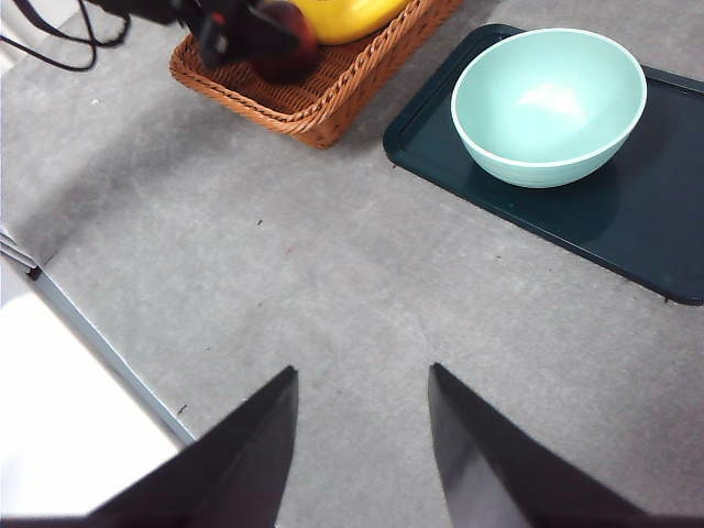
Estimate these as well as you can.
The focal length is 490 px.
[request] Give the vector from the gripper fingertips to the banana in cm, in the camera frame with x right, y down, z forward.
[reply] -2.1, -24.6, 32.3
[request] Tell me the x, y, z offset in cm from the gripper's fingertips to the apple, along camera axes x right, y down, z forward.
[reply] -7.2, -20.5, 32.7
